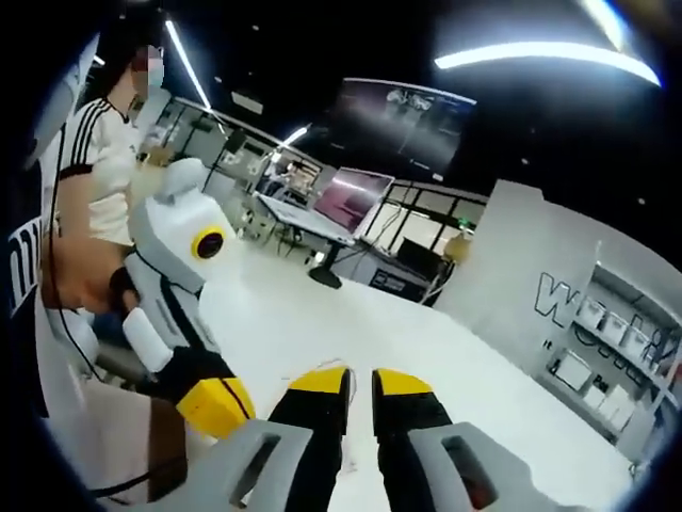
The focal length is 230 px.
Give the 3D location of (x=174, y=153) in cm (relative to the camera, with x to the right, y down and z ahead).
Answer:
(-472.2, -297.0, 398.1)

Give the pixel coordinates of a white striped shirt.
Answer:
(101, 160)

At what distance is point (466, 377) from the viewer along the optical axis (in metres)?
0.457

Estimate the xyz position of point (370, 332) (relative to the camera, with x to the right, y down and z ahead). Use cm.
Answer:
(3.7, 14.3, 47.2)

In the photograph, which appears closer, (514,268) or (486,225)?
(514,268)

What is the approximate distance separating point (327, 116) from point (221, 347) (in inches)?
35.63

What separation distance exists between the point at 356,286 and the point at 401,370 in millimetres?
444

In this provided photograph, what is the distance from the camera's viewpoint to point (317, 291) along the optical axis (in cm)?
54.6

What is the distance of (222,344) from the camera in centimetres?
21.9

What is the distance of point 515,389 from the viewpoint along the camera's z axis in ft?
1.619

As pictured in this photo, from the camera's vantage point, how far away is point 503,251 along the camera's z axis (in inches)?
93.17

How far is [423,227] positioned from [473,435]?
4506 millimetres

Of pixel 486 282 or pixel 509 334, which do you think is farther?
pixel 486 282

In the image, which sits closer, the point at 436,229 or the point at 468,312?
the point at 468,312

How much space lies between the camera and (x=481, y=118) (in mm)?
1810

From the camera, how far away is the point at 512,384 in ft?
1.727

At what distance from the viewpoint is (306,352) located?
0.295 meters

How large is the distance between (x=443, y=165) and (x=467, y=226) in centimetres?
339.1
